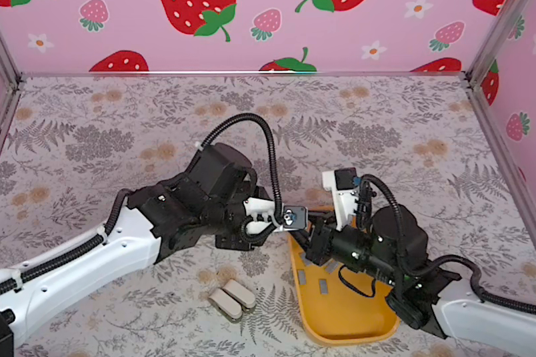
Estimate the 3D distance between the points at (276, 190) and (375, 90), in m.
0.678
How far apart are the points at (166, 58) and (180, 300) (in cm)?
60.8
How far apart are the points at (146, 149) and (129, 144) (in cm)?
4.0
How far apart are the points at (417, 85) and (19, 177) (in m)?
0.969
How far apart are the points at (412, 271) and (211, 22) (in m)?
0.728
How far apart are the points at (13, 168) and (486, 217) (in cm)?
99.9
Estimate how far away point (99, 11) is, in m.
1.132
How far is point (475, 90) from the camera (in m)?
1.271
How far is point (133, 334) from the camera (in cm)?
84.6
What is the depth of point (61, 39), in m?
1.203
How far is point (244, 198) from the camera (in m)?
0.711
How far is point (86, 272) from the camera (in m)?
0.489
